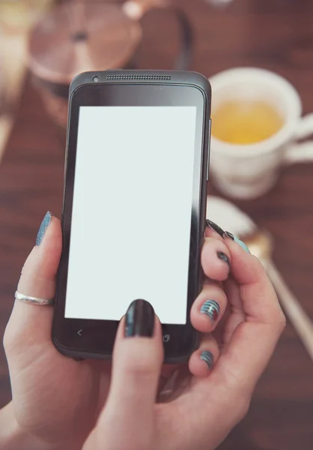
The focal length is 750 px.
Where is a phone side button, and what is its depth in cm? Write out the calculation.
Location: (208, 149)
Opposite edges: (207, 181), (210, 119)
Apparent span = sqrt((210 - 207)**2 + (181 - 119)**2) = 62 px
Physical span ~ 2.8 cm
Depth = focal length * physical span / apparent span = 750 * 2.8 / 62 = 33.9 cm
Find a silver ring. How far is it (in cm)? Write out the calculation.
Location: (33, 299)
Opposite edges: (15, 296), (52, 303)
Apparent span = sqrt((52 - 15)**2 + (303 - 296)**2) = 38 px
Physical span ~ 1.6 cm
Depth = focal length * physical span / apparent span = 750 * 1.6 / 38 = 31.6 cm
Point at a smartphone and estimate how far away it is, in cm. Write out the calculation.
Location: (133, 207)
Opposite edges: (108, 358), (147, 72)
Apparent span = sqrt((147 - 108)**2 + (358 - 72)**2) = 289 px
Physical span ~ 13.1 cm
Depth = focal length * physical span / apparent span = 750 * 13.1 / 289 = 34.0 cm
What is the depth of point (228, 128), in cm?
43.3
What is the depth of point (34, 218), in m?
0.446
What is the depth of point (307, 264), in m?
0.423
